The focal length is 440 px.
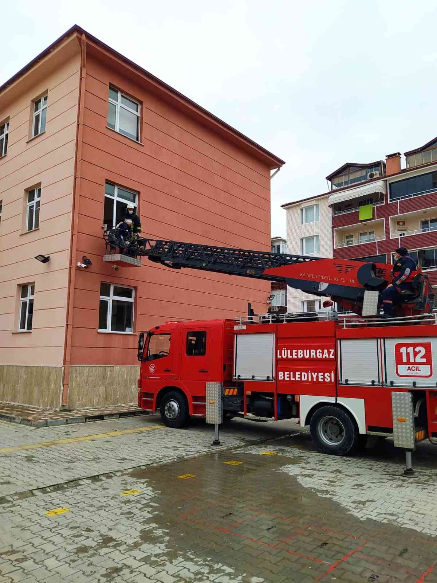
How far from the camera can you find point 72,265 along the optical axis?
13.0 meters

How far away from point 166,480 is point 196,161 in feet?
46.3

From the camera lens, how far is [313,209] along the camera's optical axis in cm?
3828

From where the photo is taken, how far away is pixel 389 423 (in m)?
7.18

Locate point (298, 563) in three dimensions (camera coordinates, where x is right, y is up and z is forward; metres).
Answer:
(0.68, -2.31, 3.75)

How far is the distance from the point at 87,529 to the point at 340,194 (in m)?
33.9

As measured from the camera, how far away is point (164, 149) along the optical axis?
1662 centimetres

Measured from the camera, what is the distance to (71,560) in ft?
12.5

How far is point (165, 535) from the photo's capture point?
170 inches

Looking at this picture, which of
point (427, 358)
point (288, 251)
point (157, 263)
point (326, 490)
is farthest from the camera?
point (288, 251)

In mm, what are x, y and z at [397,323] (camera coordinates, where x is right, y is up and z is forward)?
(3039, -534, 7484)

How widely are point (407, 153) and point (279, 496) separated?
33.1 m

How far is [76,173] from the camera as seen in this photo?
13.5 metres

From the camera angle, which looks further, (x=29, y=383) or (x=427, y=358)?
(x=29, y=383)

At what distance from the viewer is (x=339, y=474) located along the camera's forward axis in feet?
21.6

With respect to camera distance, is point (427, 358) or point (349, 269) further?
point (349, 269)

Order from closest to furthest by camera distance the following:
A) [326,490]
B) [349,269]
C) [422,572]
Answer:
[422,572], [326,490], [349,269]

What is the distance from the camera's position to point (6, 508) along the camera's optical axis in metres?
5.11

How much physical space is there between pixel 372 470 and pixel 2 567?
5.25 m

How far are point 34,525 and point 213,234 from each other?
14.6 metres

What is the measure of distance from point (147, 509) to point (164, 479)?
1.25 metres

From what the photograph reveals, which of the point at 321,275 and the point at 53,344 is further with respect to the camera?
the point at 53,344

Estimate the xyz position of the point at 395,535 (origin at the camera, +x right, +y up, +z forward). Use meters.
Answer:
(1.74, -2.40, 4.35)
